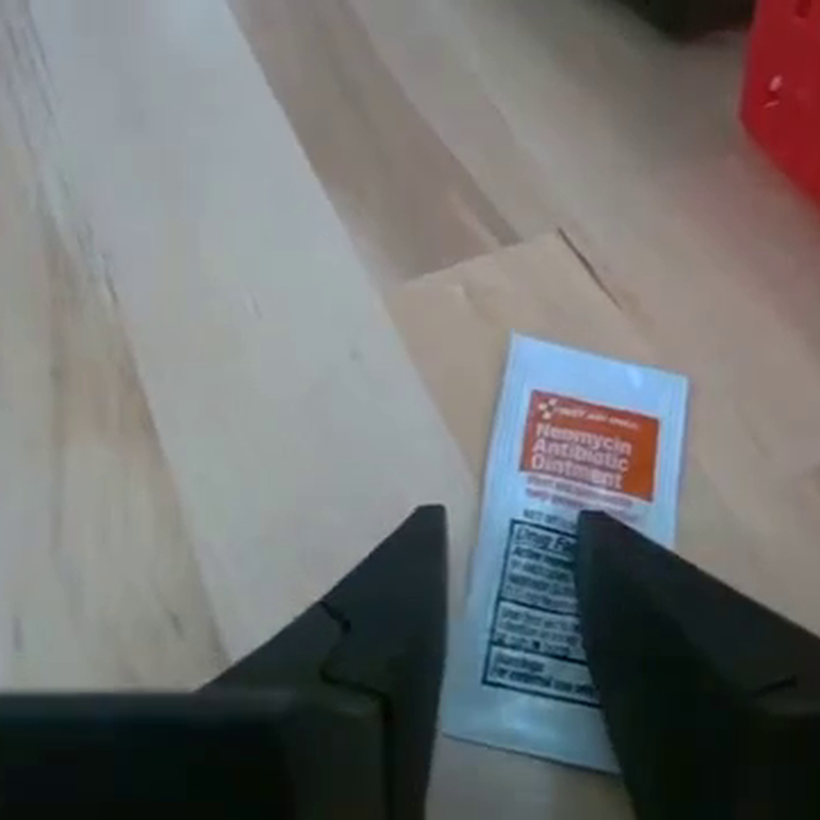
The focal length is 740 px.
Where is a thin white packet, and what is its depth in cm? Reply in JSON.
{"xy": [586, 454], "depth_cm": 9.9}
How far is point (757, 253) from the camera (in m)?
0.121
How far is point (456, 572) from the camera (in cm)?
9.2
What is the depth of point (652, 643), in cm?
7.6
